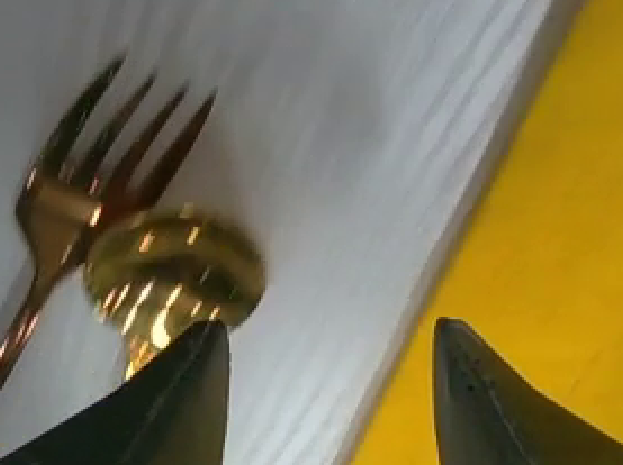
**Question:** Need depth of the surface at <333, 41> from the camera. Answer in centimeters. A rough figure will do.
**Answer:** roughly 16 centimeters

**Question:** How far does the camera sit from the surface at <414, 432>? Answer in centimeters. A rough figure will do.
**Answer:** roughly 21 centimeters

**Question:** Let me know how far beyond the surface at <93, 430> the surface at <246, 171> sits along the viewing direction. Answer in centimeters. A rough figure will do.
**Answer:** roughly 7 centimeters

